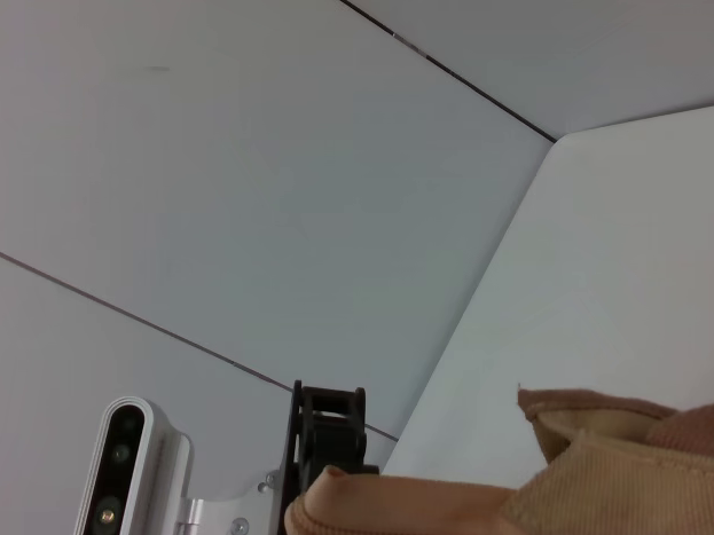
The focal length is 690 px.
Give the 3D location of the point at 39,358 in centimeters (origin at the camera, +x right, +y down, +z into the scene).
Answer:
(-32.0, 9.1, 70.7)

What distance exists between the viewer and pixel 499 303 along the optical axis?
72.9cm

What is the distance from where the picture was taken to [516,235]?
764 millimetres

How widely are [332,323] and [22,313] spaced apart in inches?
12.41

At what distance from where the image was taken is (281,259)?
75.3 centimetres

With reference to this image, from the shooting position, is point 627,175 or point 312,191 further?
point 312,191

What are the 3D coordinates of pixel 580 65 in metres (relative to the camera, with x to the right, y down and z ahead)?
(0.200, -0.181, 0.625)

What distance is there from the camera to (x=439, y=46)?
73.4cm

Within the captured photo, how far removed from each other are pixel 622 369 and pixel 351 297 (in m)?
0.332

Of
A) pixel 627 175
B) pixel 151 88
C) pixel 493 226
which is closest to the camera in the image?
pixel 627 175

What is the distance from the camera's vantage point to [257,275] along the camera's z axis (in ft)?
2.457

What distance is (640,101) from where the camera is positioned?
2.057 feet

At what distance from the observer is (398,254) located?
2.567 ft

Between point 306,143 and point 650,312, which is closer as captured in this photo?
point 650,312

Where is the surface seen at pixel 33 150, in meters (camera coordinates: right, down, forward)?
(-0.314, -0.114, 0.683)

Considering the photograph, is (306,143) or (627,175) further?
(306,143)

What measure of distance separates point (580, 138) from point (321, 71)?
283 millimetres

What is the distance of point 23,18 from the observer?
0.668 m

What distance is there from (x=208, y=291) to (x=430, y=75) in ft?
1.116

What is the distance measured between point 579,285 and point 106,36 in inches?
20.06

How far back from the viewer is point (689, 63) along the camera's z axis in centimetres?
54.3

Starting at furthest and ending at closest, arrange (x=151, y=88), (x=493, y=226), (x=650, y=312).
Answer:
1. (x=493, y=226)
2. (x=151, y=88)
3. (x=650, y=312)

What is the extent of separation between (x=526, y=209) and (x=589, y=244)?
151 millimetres
